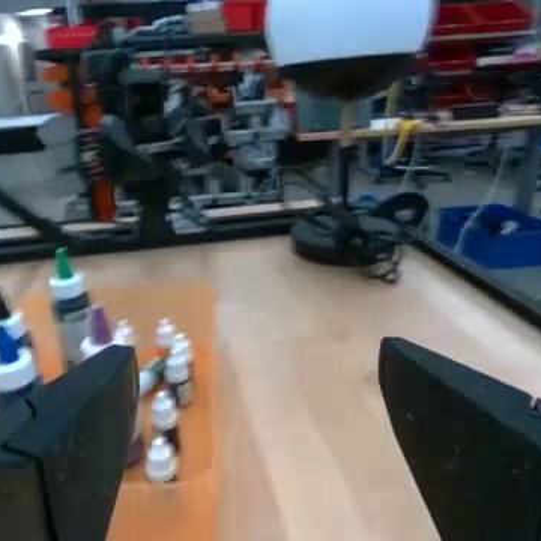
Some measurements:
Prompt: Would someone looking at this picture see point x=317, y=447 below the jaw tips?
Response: Yes.

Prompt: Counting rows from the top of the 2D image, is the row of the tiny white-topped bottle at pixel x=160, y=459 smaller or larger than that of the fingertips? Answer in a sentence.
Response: The row number is larger for the tiny white-topped bottle at pixel x=160, y=459.

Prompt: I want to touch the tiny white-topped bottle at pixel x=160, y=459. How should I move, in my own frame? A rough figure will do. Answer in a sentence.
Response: I can touch the tiny white-topped bottle at pixel x=160, y=459 with my fingertips by moving 4cm to the left, 15cm down and 14cm forward.

